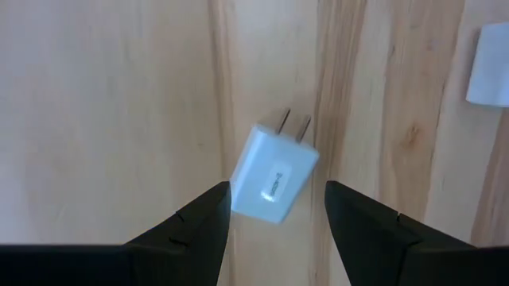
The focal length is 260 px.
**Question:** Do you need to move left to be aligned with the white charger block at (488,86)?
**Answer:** No

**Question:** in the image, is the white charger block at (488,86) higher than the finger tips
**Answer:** Yes

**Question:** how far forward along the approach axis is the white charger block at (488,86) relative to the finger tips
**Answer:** 5 cm

